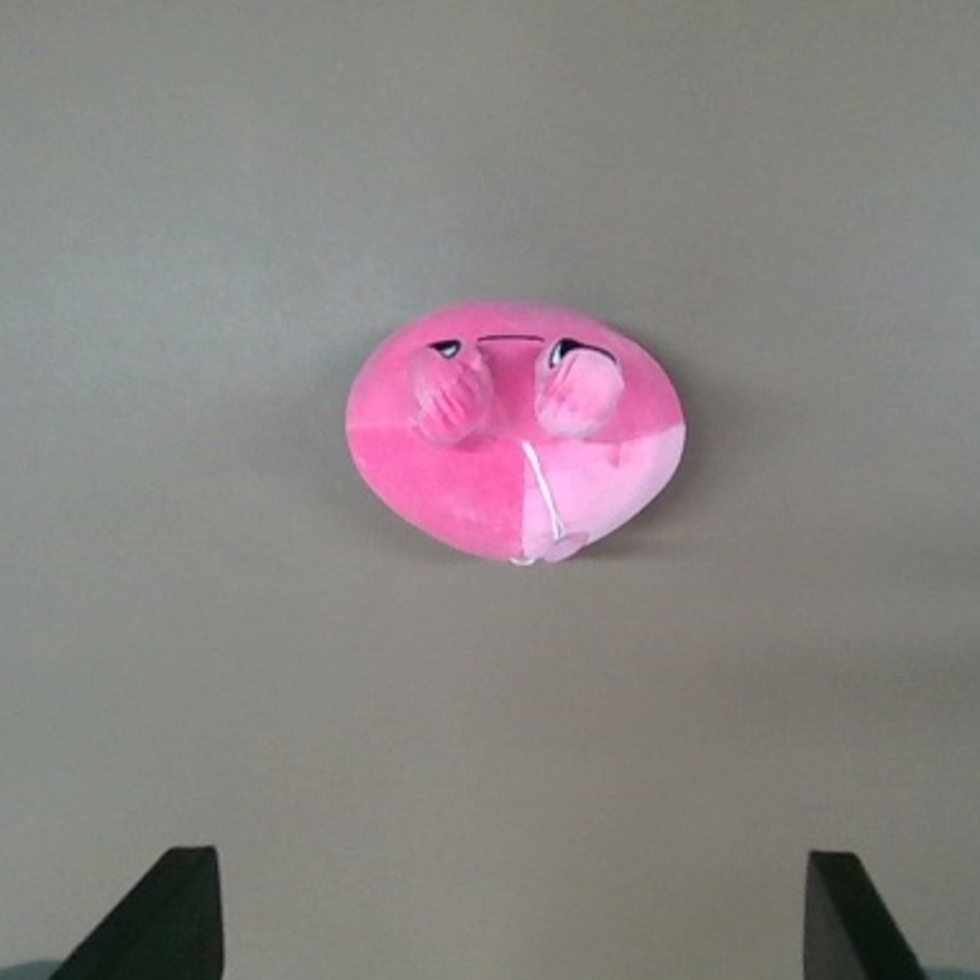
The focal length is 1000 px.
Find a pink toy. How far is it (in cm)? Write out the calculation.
Location: (513, 428)
Opposite edges: (371, 356), (653, 497)
Size in pixels = sqrt((653 - 371)^2 + (497 - 356)^2) = 315 px
Physical size ≈ 17.2 cm
Depth = focal length * physical size / size in pixels = 1000 * 17.2 / 315 = 54.6 cm
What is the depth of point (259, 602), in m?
0.665
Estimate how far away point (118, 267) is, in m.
0.636
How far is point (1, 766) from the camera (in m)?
0.687
